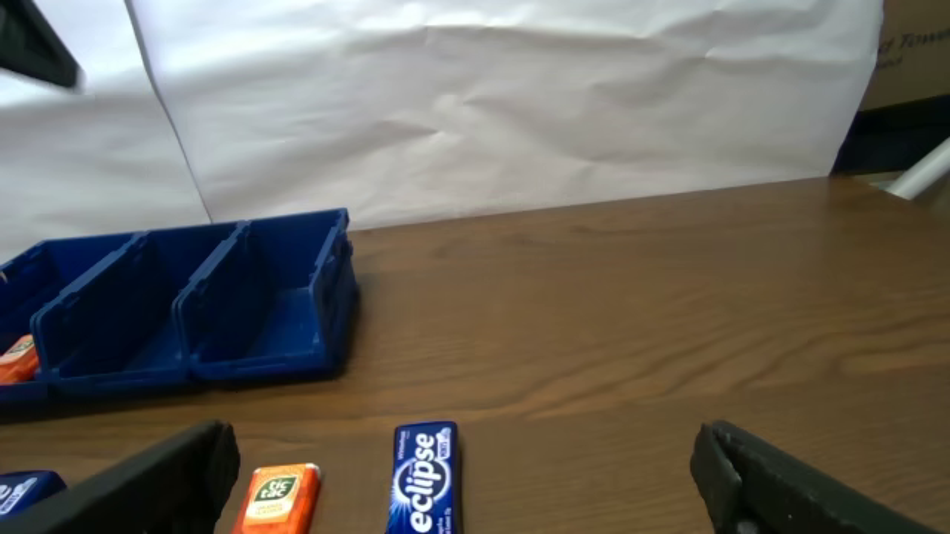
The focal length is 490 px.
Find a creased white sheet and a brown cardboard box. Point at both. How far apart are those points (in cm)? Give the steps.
Creased white sheet: at (518, 103), depth ≈ 55.7 cm
Brown cardboard box: at (907, 60), depth ≈ 61.5 cm
Difference in the image plane ≈ 50.6 cm
Depth difference = 61.5 - 55.7 = 5.8 cm
Straight-line distance = sqrt(difference in the image plane^2 + depth difference^2) = sqrt(50.6^2 + 5.8^2) = 50.9 cm
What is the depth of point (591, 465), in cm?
28.9
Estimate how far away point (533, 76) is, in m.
0.543
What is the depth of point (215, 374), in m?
0.351
